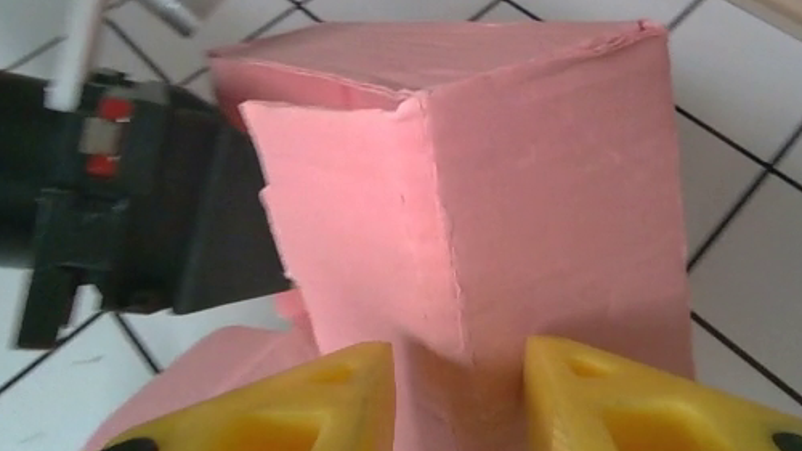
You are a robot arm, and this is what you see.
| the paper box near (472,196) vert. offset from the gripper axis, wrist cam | 0.029 m up. |
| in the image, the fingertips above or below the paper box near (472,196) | Below. |
